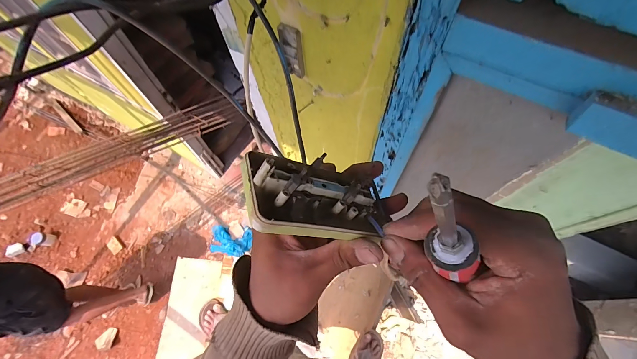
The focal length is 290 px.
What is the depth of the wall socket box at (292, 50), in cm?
62.2
